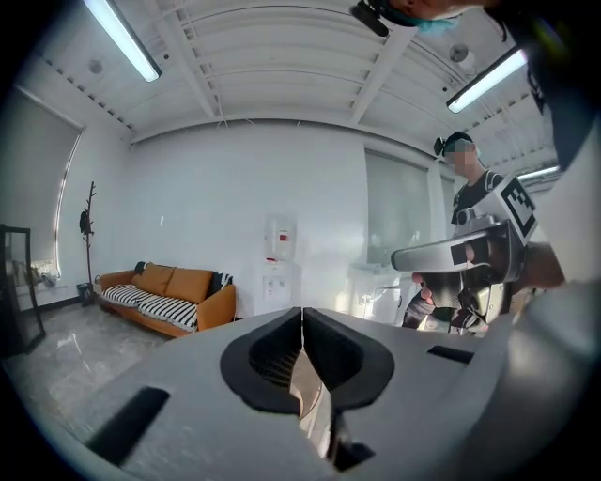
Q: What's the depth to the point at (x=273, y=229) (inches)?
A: Around 54 in.
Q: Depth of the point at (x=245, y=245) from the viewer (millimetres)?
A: 1602 mm.
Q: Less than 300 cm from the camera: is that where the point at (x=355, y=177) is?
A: yes
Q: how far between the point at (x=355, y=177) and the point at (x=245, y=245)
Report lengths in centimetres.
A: Best guess: 165 cm.
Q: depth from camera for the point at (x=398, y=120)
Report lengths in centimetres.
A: The camera is 145 cm from the point at (x=398, y=120).
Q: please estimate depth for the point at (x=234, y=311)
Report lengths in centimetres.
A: I'd say 150 cm.
